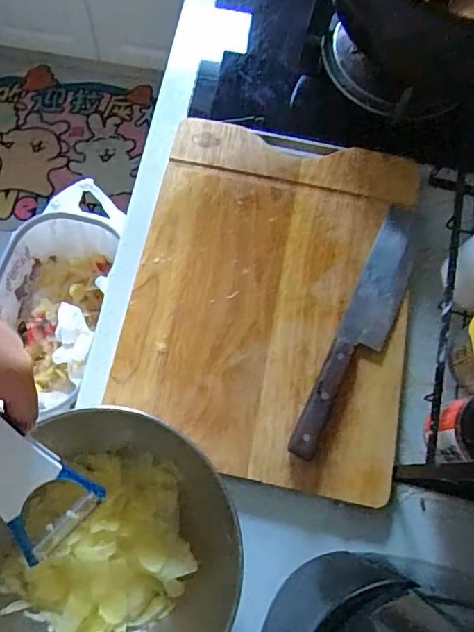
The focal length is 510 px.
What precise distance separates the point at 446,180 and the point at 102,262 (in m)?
0.46

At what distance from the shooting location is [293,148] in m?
0.59

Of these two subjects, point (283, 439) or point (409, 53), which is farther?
point (409, 53)

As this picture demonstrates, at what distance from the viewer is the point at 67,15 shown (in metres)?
1.41

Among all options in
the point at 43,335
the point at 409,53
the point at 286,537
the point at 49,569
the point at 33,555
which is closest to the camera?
the point at 33,555

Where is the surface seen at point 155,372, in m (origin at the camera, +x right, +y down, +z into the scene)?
(-0.082, 0.056, 0.498)

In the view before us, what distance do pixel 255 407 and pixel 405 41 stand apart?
1.312 ft

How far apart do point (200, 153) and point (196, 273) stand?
0.15 meters

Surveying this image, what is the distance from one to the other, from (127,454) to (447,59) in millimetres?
504

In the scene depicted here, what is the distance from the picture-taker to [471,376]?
0.50 meters

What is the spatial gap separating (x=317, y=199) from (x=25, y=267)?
38.9 centimetres

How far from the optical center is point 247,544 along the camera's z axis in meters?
0.47

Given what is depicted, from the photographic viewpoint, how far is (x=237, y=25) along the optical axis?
1.91 m

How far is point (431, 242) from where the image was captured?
1.901 ft

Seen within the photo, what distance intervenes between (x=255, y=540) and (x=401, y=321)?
0.26 meters

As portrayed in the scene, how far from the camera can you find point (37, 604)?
42.0 centimetres

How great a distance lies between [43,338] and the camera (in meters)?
0.66

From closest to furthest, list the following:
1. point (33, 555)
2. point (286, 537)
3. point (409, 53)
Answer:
1. point (33, 555)
2. point (286, 537)
3. point (409, 53)

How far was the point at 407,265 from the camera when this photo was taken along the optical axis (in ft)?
1.84

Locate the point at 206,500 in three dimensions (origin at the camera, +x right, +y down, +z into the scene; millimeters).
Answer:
(-30, 165, 459)

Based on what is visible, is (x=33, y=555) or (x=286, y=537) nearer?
(x=33, y=555)

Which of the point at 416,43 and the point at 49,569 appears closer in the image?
the point at 49,569

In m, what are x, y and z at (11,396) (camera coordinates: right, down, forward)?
(-0.132, 0.047, 0.287)
